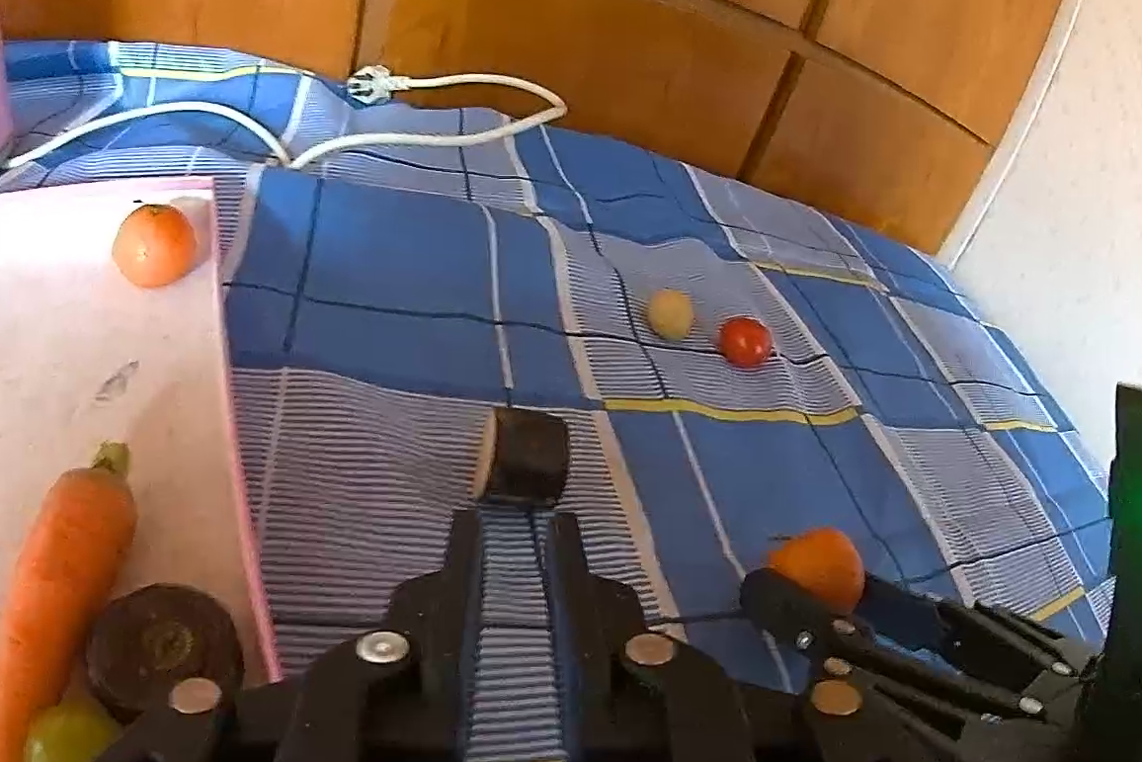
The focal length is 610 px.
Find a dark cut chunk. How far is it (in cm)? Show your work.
Position in the image: (526, 468)
Edges: (519, 507), (531, 409)
Size in the image = sqrt((531 - 519)**2 + (507 - 409)**2) = 99 px
Physical size ~ 3.3 cm
Distance from the camera = focal length * physical size / size in the image = 610 * 3.3 / 99 = 20.3 cm
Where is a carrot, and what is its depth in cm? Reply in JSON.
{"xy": [55, 601], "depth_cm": 11.2}
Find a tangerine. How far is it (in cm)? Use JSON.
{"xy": [154, 243], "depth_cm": 22.4}
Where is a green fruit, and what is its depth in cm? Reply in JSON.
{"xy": [66, 743], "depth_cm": 8.7}
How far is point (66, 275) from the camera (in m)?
0.225
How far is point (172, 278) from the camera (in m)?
0.235
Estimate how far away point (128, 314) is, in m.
0.220
